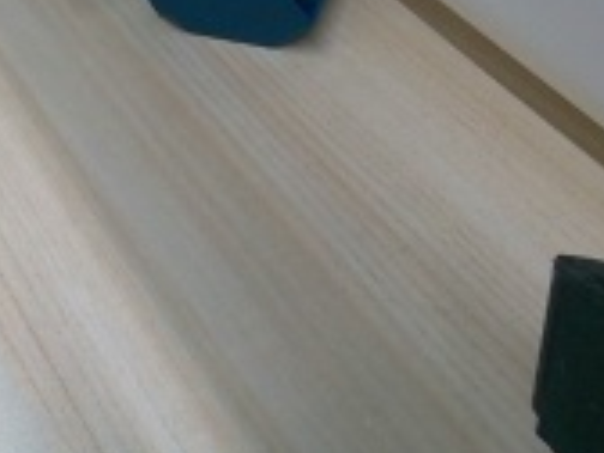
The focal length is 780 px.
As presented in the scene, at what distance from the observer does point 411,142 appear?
173mm

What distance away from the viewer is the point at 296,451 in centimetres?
13.5

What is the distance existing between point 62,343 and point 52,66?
0.076 metres

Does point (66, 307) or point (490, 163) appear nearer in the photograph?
point (66, 307)

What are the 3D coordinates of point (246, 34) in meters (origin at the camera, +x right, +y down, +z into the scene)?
(-0.014, -0.045, 0.186)

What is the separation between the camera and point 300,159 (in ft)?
0.558

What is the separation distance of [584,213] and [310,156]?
5.5 centimetres

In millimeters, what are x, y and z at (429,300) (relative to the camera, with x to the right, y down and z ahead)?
(23, 14, 152)

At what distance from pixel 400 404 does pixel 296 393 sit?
1.8 centimetres

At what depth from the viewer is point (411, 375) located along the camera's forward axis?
14.4 centimetres

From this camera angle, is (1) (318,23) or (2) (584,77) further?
(1) (318,23)

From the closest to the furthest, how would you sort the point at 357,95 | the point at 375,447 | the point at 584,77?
the point at 375,447 < the point at 584,77 < the point at 357,95

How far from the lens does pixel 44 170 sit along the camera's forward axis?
0.552 ft

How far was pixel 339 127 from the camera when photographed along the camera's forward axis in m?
0.175

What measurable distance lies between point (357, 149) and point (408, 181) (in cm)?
1.3

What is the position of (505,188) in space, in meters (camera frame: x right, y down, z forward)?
(0.040, -0.008, 0.166)

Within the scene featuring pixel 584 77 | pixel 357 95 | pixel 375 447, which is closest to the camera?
pixel 375 447

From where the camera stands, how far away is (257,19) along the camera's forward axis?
0.598 feet

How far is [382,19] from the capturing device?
0.194 metres

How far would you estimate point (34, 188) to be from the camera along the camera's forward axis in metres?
0.166

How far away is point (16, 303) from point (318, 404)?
63 mm

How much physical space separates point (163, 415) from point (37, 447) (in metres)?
0.023

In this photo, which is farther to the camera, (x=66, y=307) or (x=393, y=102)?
(x=393, y=102)
